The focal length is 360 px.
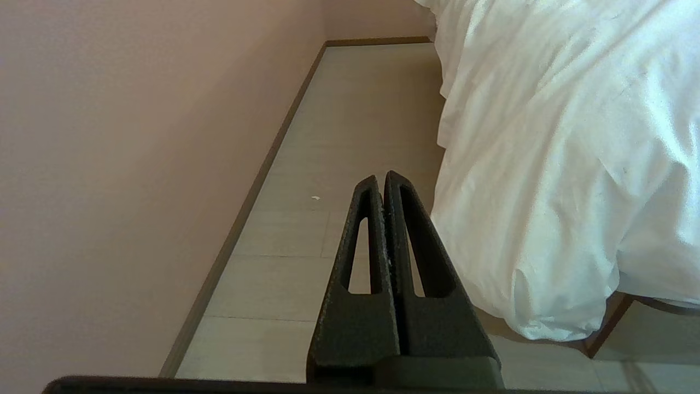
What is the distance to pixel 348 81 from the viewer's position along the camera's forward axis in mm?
1937

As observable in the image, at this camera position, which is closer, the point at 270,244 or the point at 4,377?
the point at 4,377

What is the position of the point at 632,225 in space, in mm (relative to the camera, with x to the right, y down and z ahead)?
(273, 22, 349)

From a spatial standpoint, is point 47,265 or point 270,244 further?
point 270,244

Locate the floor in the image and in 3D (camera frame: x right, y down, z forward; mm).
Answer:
(339, 137), at (-59, -273, 1482)

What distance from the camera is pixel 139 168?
66.1 cm

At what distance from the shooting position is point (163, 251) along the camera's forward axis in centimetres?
72.9

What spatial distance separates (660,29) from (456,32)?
1.614ft

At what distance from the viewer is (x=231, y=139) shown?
1.035 meters

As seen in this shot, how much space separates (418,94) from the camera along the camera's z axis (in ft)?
5.769

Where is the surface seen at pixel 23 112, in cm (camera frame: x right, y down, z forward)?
(-42.4, -11.6, 45.3)

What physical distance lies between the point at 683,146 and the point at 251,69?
1.137m

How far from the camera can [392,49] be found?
2324mm

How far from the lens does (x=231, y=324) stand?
33.27 inches

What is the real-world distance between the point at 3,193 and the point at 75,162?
10.8cm

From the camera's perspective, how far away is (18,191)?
44.7 centimetres

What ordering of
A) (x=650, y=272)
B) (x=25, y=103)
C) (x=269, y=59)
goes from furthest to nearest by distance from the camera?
(x=269, y=59)
(x=25, y=103)
(x=650, y=272)

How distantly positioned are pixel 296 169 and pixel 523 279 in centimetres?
101.7
